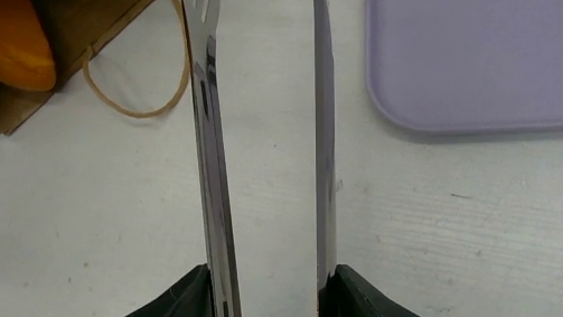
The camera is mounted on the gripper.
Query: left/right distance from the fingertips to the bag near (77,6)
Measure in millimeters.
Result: left by 146
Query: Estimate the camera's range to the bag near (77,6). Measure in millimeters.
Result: 323
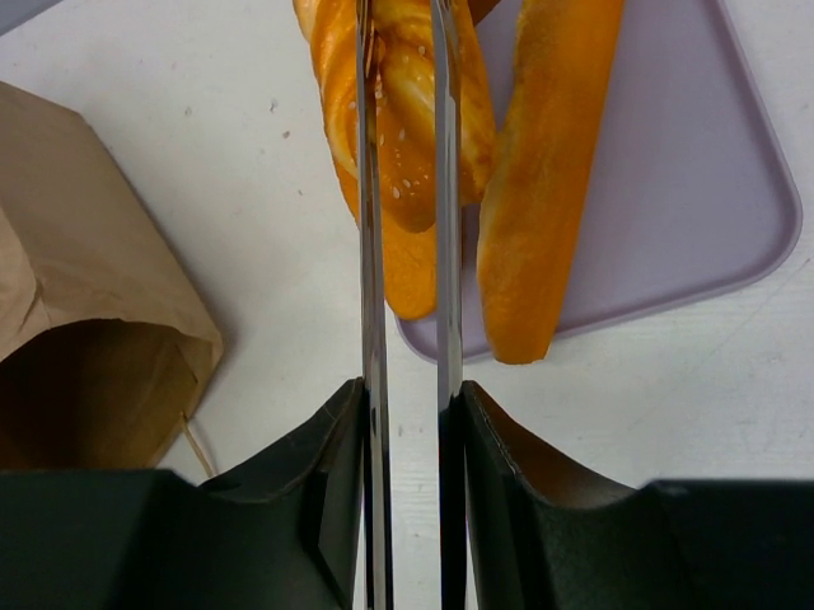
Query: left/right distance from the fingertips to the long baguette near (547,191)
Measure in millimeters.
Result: right by 63
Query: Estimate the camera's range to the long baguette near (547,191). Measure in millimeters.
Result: 236
